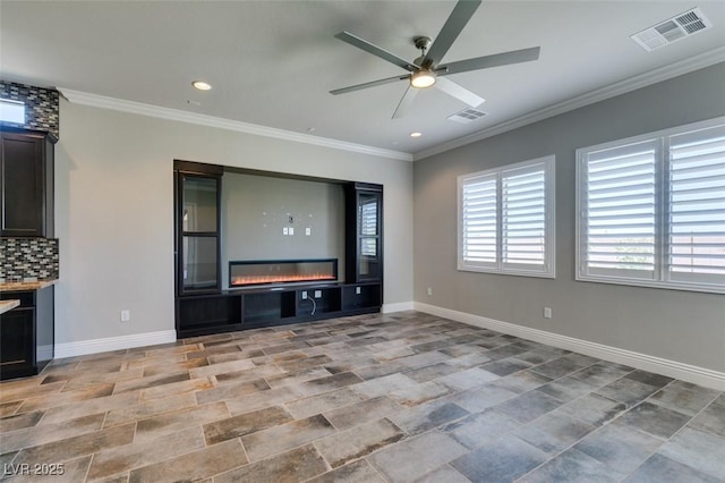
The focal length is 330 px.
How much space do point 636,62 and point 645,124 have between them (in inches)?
25.7

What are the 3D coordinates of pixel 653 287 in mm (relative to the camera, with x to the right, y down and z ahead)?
(2986, 471, 3379)

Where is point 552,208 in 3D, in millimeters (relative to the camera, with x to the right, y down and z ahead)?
(2446, -431, 4238)

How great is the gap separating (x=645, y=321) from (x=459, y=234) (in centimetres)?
266

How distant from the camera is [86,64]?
3168mm

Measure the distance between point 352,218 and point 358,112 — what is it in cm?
208

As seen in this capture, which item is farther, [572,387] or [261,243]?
[261,243]

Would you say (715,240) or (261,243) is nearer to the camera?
(715,240)

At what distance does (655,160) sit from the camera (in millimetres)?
3355

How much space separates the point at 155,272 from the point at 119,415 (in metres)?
2.18

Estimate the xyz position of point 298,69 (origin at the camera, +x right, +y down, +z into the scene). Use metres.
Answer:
(-0.64, -1.71, 3.28)

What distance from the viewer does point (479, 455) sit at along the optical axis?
205cm

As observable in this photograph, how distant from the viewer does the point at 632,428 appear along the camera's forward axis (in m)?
2.37

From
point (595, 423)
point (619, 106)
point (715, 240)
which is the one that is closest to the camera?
point (595, 423)

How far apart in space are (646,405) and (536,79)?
3.18m

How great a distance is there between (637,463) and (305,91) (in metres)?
4.21

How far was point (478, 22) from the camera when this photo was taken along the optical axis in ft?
8.37

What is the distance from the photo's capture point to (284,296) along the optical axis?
18.0 feet

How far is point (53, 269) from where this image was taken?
374 cm

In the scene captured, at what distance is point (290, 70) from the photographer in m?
3.31

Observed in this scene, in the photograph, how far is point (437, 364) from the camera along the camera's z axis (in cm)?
354

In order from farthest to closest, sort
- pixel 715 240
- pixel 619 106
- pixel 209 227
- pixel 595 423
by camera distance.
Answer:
pixel 209 227, pixel 619 106, pixel 715 240, pixel 595 423

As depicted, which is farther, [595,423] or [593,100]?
[593,100]
